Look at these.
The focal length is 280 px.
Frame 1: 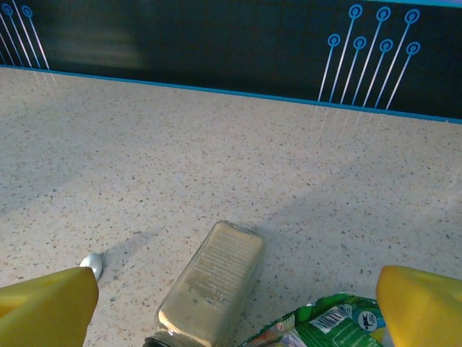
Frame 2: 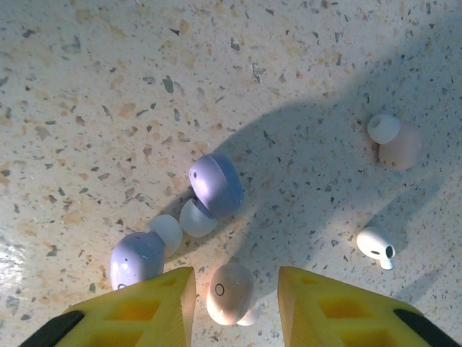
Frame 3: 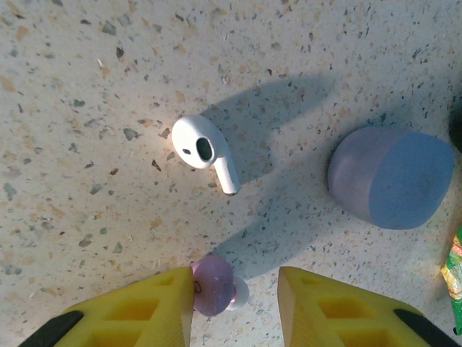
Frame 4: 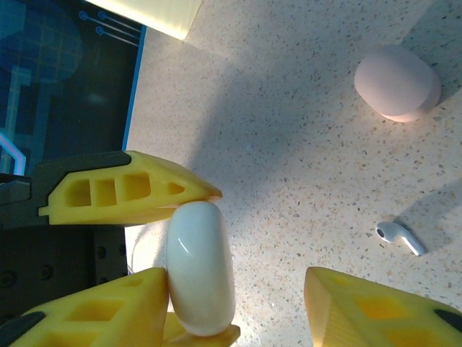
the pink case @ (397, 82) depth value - 18.9 cm
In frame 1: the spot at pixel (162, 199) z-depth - 28.5 cm
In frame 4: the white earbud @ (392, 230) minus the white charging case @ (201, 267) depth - 11.1 cm
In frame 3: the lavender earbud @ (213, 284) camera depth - 8.7 cm
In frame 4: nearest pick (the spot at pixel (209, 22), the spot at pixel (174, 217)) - The spot at pixel (174, 217)
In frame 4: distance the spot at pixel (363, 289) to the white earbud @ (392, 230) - 14.6 cm
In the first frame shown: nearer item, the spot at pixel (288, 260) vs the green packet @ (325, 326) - The green packet @ (325, 326)
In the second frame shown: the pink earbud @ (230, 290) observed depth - 9.3 cm
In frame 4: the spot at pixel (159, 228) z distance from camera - 50.4 cm
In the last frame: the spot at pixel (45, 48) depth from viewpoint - 62.3 cm
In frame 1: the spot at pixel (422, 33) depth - 38.7 cm
